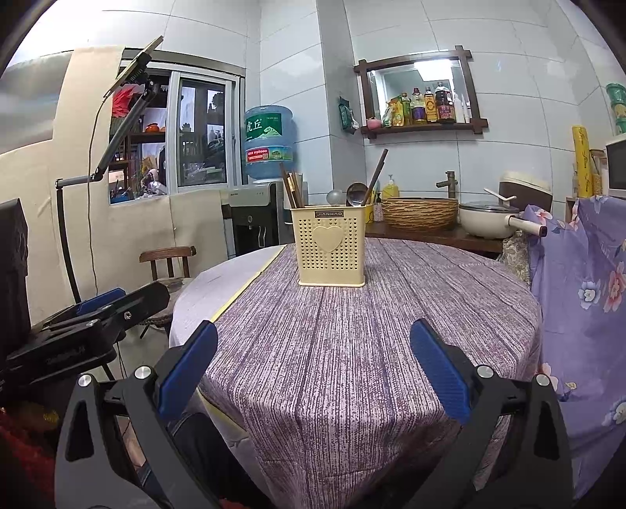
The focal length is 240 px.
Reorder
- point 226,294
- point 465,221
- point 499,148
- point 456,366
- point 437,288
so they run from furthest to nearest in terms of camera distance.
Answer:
point 499,148 > point 465,221 > point 226,294 > point 437,288 > point 456,366

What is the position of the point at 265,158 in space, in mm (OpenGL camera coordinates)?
(-229, 453, -1077)

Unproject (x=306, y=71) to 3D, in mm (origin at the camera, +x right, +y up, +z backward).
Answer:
(-38, 1005, -1056)

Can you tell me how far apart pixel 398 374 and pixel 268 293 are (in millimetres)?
294

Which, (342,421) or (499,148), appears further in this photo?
(499,148)

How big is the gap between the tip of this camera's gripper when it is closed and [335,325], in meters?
0.209

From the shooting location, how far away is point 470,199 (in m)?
1.094

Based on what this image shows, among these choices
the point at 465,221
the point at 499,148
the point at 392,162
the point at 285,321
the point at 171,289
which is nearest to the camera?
the point at 285,321

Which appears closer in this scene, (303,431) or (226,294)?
(303,431)

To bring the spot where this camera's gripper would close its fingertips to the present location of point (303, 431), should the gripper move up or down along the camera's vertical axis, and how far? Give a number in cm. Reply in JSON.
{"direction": "down", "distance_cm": 12.8}

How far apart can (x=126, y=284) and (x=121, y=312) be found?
1.010 metres

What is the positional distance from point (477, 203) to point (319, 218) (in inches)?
32.51

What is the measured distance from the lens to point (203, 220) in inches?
44.42

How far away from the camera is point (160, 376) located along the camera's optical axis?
0.065m

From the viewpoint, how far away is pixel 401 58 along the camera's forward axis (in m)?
1.029

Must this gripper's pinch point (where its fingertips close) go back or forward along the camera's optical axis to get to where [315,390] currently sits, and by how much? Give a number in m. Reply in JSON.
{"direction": "forward", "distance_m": 0.077}

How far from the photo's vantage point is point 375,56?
1.154 metres

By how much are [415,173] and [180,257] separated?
130.5cm

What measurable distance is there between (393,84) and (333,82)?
15.69 inches

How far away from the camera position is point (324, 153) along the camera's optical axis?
113.8 centimetres

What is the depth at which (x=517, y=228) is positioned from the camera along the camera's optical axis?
0.652 metres

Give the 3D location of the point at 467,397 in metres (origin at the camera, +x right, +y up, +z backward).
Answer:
(0.052, -0.049, -0.058)

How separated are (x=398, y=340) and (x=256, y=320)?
207 millimetres

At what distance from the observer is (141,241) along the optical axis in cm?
86.2

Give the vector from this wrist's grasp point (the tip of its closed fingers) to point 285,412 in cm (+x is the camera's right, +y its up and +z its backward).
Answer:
(-2.7, -10.8, -5.3)

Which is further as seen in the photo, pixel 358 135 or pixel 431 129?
pixel 358 135

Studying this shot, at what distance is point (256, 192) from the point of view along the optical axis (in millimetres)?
1066
